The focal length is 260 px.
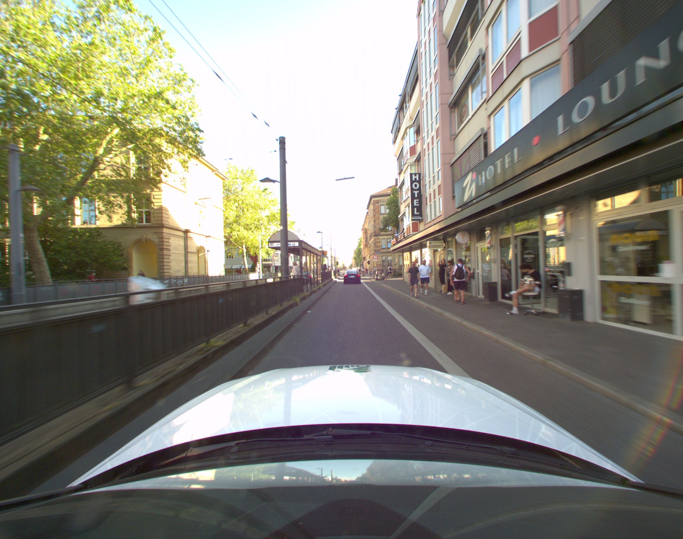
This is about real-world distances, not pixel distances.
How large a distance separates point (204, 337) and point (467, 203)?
9.39 m

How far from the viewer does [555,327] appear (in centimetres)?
565

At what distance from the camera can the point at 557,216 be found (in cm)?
635

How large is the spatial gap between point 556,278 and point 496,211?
2.44 m

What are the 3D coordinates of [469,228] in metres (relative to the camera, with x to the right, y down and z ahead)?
(5.47, -1.72, 11.31)

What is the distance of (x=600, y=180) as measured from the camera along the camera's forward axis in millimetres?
5290

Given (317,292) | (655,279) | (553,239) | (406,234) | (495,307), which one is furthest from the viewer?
(406,234)

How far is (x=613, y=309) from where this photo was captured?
5.82 m

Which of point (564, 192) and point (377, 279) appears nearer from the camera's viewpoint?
point (564, 192)

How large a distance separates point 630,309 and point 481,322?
9.86ft

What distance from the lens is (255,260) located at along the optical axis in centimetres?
6106

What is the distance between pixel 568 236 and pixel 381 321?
519cm

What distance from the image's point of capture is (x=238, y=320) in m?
5.05

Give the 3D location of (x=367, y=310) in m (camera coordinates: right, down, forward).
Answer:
(0.79, 1.55, 9.30)

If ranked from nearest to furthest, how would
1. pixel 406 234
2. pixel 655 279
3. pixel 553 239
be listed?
1. pixel 655 279
2. pixel 553 239
3. pixel 406 234

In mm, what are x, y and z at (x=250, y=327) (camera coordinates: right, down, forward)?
(-2011, 1239, 5390)

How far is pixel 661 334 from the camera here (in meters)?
4.56

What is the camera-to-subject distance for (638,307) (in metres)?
5.56

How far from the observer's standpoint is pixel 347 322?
24.3ft

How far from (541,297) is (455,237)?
4709mm

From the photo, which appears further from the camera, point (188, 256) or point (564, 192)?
point (188, 256)

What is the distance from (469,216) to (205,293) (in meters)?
8.99
